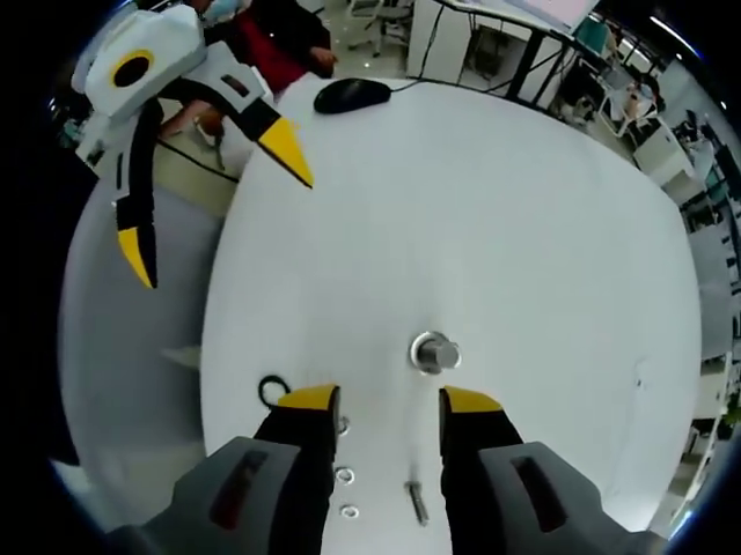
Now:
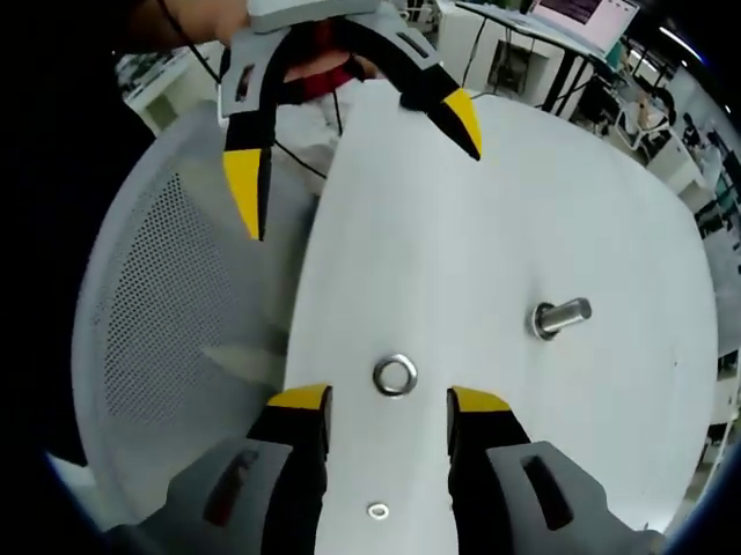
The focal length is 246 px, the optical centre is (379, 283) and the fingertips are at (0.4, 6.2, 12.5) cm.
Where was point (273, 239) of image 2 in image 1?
[183, 260]
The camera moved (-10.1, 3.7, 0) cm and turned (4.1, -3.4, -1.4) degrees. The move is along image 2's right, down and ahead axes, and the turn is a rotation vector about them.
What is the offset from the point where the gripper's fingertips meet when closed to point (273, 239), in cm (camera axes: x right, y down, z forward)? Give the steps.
Same point in image 1: (183, 260)
Lens distortion: too large to triangulate
Estimated depth: about 21.2 cm
Right of the camera: about -9.8 cm
Down from the camera: about -4.0 cm
Offset = (right, down, depth) - fingertips = (-9.8, -4.0, 21.2) - (0.4, 6.2, 12.5) = (-10.2, -10.2, 8.7) cm
Between the fingers? no
